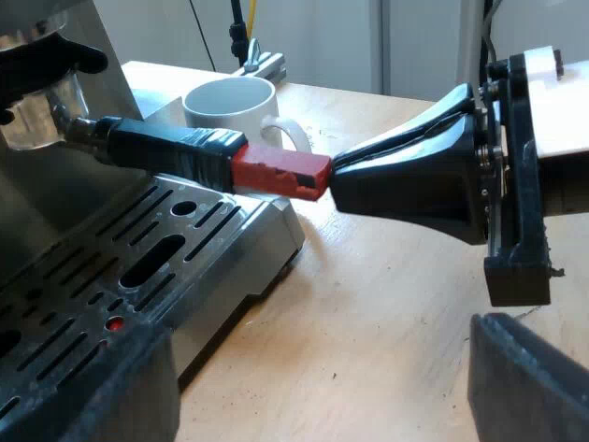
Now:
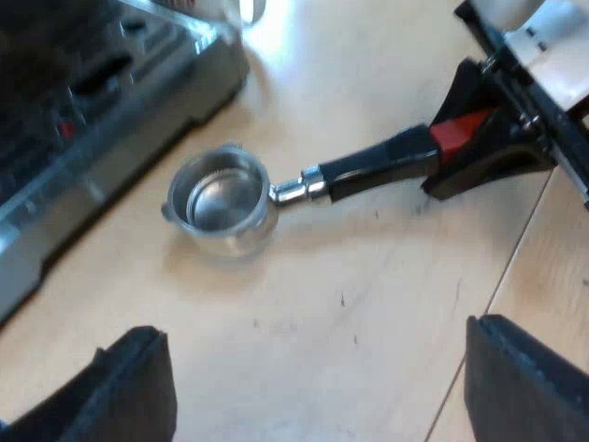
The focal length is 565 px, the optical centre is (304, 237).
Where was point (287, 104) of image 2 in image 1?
[347, 268]
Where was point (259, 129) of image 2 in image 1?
[321, 298]
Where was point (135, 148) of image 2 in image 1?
[190, 335]
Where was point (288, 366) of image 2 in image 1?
out of view
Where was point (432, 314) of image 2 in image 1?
out of view
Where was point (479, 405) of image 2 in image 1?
on the gripper
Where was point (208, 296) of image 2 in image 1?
out of view
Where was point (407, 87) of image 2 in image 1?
hidden
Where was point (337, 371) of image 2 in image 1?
out of view
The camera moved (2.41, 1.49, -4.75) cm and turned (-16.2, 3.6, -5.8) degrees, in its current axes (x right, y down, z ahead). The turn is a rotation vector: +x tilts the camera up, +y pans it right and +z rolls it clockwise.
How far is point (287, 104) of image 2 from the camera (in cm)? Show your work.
Same point in image 1: (347, 268)
Lens distortion: small
With the camera's turn undone = (347, 268) rotated by (16.2, -3.6, 5.8) degrees = (317, 109)
Shift in x = 317 - 287 = 30 px
Pixels from centre = 317 - 304 = 13 px
Depth = (focal length * move right - pixels from centre * move ahead) / shift = (565 * 2.41 - 13 * (-4.75)) / 30 = (1361.65 - (-61.75)) / 30 = 1423.4 / 30 = 47.4 cm
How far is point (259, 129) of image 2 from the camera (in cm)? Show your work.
Same point in image 1: (321, 298)
Lens distortion: small
With the camera's turn undone = (321, 298) rotated by (16.2, -3.6, 5.8) degrees = (287, 137)
Shift in x = 287 - 259 = 28 px
Pixels from centre = 287 - 304 = -17 px
Depth = (focal length * move right - pixels from centre * move ahead) / shift = (565 * 2.41 - (-17) * (-4.75)) / 28 = (1361.65 - 80.75) / 28 = 1280.9 / 28 = 45.7 cm
